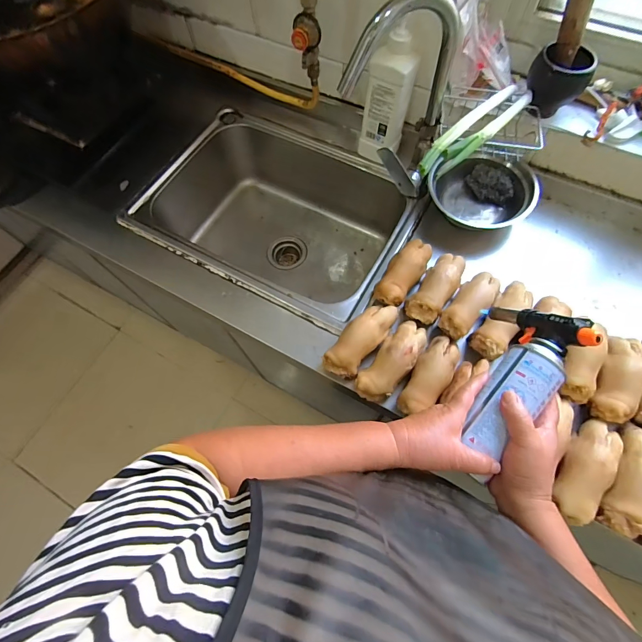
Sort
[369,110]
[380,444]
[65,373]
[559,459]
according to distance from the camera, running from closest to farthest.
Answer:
[380,444] → [559,459] → [369,110] → [65,373]

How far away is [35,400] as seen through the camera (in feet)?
4.356

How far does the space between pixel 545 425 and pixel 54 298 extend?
5.544 feet

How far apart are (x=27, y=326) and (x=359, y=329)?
4.746ft

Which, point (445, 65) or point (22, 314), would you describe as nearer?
point (445, 65)

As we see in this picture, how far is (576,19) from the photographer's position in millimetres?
587

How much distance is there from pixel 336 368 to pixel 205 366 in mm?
943

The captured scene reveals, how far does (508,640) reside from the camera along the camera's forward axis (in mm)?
211

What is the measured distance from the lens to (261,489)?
0.260 metres

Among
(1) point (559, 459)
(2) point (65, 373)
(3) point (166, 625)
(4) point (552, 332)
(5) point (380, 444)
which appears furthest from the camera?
(2) point (65, 373)

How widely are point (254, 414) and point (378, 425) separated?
1.017m

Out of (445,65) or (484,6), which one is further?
(484,6)

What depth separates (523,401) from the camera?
0.391 meters

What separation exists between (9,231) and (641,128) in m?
1.853

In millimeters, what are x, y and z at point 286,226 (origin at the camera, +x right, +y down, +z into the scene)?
(-97, -267, 1020)

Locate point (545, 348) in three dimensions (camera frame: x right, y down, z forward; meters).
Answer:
(0.262, 0.032, 0.421)

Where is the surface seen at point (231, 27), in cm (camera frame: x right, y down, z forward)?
(-20.8, -68.4, 84.5)

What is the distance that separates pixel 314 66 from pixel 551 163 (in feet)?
1.719

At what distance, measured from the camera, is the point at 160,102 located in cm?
86.6

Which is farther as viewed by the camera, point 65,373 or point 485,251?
point 65,373

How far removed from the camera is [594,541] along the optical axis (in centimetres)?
113.2

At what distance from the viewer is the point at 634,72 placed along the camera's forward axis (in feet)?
2.124

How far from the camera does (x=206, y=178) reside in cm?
92.9
